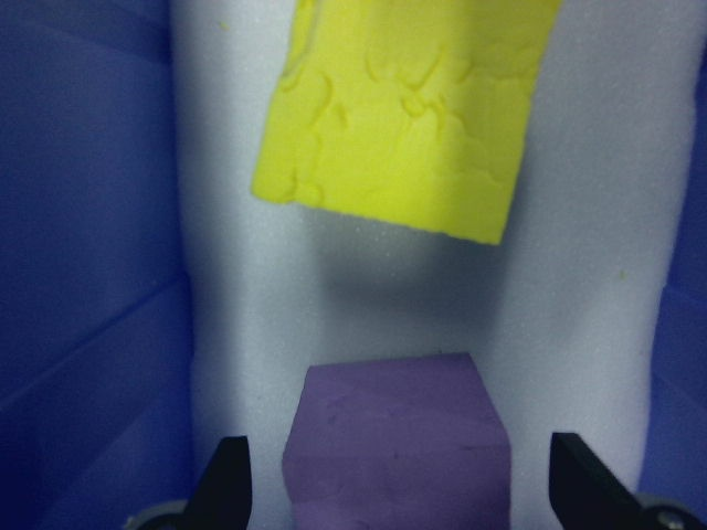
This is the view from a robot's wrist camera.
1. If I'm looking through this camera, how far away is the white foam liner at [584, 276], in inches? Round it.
The camera is 7 inches from the white foam liner at [584, 276].
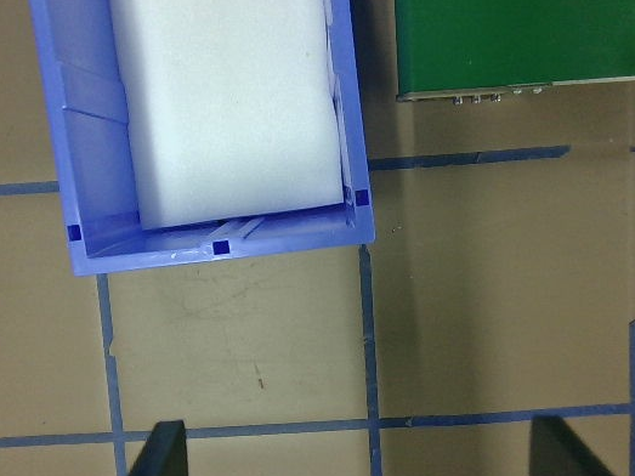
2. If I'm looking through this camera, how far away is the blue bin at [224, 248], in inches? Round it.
The camera is 15 inches from the blue bin at [224, 248].
